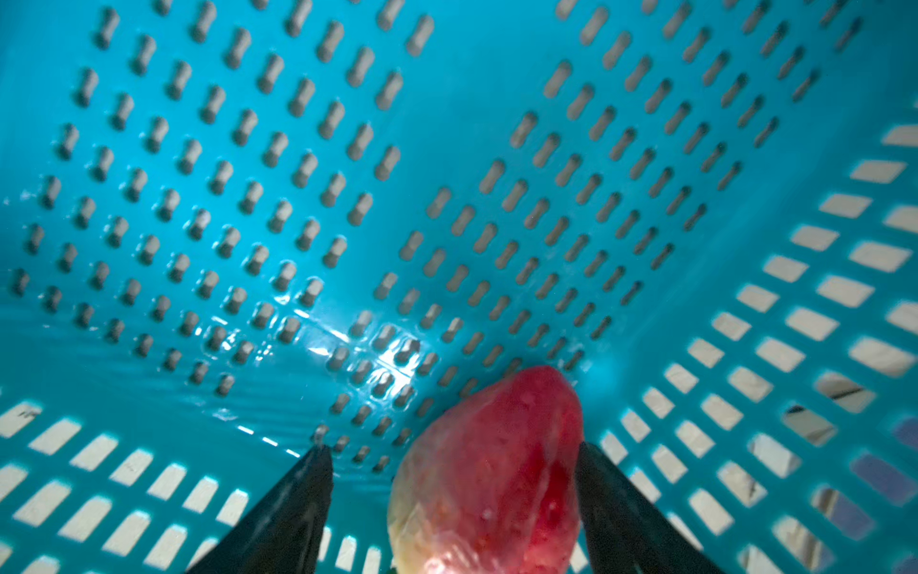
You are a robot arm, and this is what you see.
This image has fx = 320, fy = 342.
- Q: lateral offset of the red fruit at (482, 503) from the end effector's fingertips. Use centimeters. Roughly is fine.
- Roughly 1 cm to the right.
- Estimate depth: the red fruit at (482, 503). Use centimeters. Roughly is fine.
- The red fruit at (482, 503) sits about 10 cm away.
